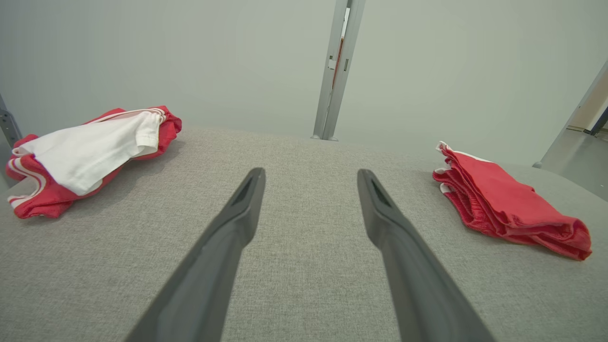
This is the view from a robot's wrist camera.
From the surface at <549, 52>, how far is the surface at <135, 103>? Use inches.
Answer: roughly 54 in
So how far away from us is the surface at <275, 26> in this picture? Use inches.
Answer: roughly 25 in
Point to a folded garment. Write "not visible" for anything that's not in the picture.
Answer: <508, 204>
